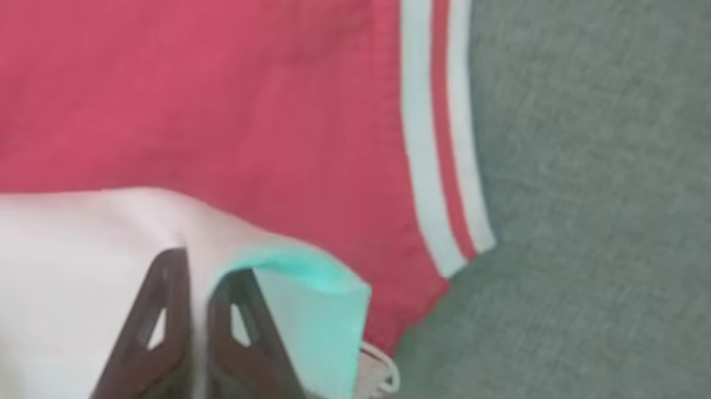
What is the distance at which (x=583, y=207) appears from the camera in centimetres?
16.0

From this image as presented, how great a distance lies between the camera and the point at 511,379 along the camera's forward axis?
18.0cm

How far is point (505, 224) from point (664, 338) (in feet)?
0.151

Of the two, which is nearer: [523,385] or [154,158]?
[154,158]

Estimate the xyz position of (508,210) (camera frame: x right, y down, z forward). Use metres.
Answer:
(0.035, 0.003, 0.163)

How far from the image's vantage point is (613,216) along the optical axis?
160 millimetres

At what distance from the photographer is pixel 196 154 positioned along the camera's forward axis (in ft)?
0.522

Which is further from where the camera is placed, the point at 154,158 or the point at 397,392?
the point at 397,392

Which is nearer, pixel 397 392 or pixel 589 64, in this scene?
pixel 589 64

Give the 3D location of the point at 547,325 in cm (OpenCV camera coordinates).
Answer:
(4.6, 3.2, 17.2)

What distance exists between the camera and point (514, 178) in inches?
6.29

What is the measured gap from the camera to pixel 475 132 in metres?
0.157

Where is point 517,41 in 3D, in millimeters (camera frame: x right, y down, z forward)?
(33, -34, 149)

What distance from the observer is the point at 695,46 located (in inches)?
5.78

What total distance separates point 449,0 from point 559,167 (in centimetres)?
4.5

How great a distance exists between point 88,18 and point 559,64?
112mm

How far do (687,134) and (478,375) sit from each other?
0.076 meters

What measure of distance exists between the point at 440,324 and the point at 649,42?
81 millimetres

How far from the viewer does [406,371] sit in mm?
183

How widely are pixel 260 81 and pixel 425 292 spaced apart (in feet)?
0.223

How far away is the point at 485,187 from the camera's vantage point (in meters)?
0.161
